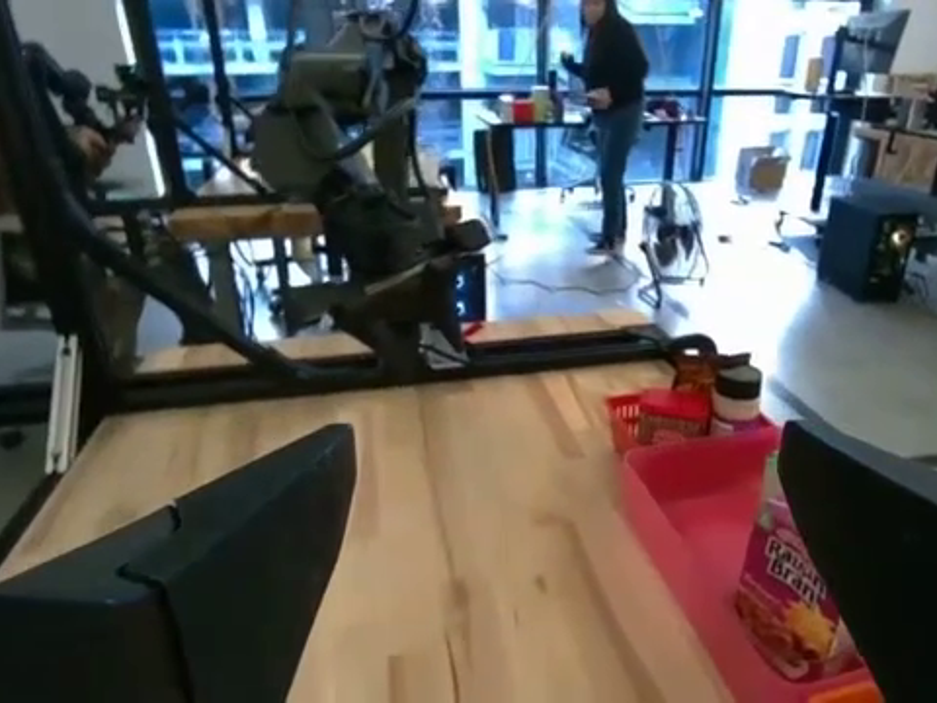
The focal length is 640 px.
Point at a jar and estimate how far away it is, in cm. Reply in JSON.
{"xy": [736, 383], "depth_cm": 62.2}
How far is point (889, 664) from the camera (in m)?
0.082
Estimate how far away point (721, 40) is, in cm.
470.0
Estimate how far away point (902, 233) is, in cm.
325.6
